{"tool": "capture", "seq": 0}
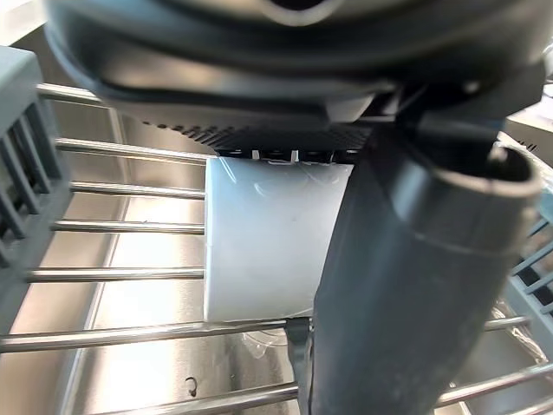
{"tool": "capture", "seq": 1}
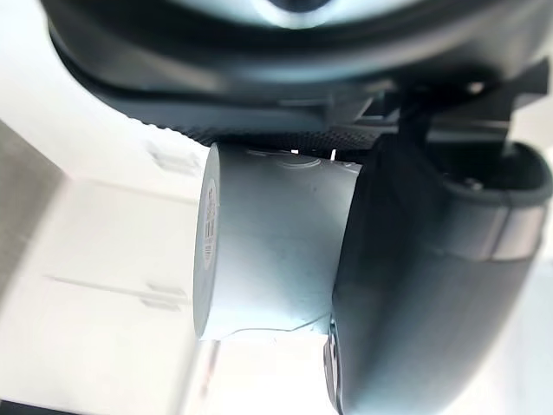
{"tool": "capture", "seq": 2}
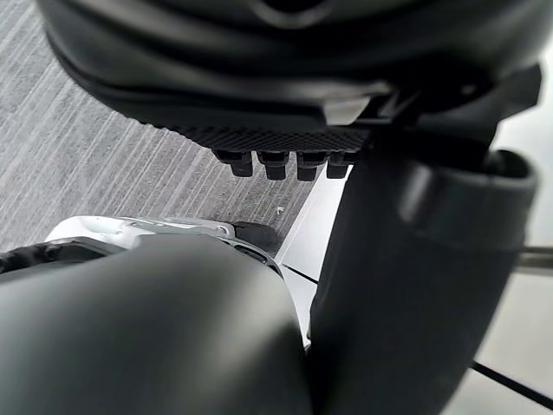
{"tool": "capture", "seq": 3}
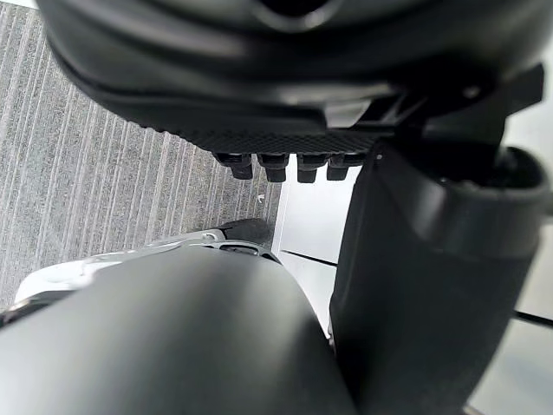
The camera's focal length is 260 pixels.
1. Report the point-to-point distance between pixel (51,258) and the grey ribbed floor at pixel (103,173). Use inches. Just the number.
8.0
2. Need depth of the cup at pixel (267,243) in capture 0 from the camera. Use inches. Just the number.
3.6
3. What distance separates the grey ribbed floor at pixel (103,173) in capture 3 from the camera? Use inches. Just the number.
22.8
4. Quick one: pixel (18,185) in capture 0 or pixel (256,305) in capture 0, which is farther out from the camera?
pixel (18,185) in capture 0
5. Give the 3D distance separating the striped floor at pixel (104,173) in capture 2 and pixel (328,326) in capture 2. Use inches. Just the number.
26.4
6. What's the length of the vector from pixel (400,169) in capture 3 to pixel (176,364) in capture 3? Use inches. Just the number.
2.4
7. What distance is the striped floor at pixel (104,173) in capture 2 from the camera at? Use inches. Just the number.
23.4
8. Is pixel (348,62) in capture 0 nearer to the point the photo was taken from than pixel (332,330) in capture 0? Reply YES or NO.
YES
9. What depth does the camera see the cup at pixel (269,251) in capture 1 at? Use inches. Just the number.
2.9
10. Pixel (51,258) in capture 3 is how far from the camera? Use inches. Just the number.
21.5
